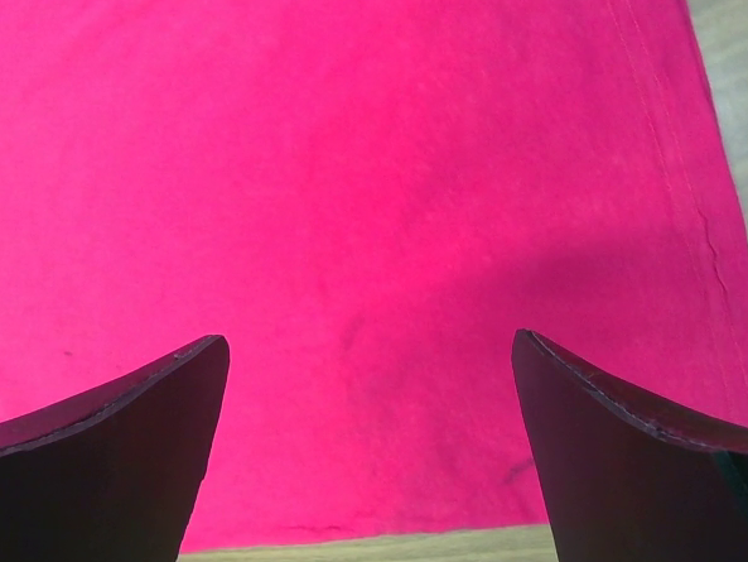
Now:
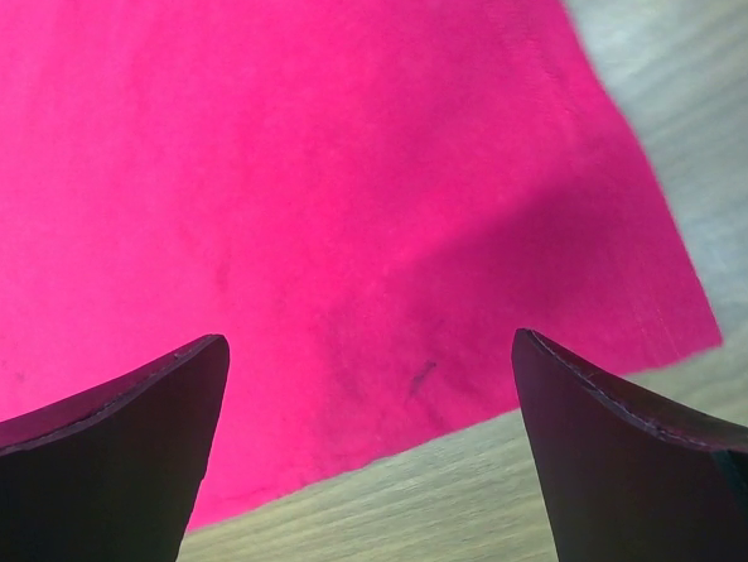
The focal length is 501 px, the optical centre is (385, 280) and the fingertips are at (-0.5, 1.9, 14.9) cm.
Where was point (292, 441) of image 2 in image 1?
[377, 494]
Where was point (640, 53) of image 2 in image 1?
out of view
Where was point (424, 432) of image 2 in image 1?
[510, 517]
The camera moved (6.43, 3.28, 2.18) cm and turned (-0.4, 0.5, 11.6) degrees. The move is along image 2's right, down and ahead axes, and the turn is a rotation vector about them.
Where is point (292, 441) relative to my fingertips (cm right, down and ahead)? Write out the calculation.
Match in image 1: (377, 494)
Lens distortion: small
Corrected for the turn = (377, 494) rotated by (0.4, -0.5, -11.6) degrees = (415, 488)
Shift in x = 415 - 292 = 123 px
Pixels from centre = 415 - 385 = 30 px
Depth = (focal length · move right - pixels from centre · move ahead) / shift = (501 · 6.43 - 30 · 2.18) / 123 = (3221.43 - 65.4) / 123 = 3156.03 / 123 = 25.7 cm
Right of the camera = (x - centre x) · depth / focal length = (292 - 385) · 25.7 / 501 = -4.8 cm
Down from the camera = (y - centre y) · depth / focal length = (441 - 280) · 25.7 / 501 = 8.3 cm
From the fingertips = (right, down, depth) - fingertips = (-4.8, 8.3, 25.7) - (-0.5, 1.9, 14.9) = (-4.3, 6.4, 10.8) cm
If I closed now, would that point be between the fingertips? no
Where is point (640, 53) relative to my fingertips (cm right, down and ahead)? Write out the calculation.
Match in image 1: out of view, so can't triangulate
Depth ≈ 16.6 cm
Right of the camera ≈ 8.6 cm
Down from the camera ≈ -7.6 cm
From the fingertips = (right, down, depth) - fingertips = (8.6, -7.6, 16.6) - (-0.5, 1.9, 14.9) = (9.1, -9.5, 1.7) cm
If I closed now, would that point be between the fingertips? no
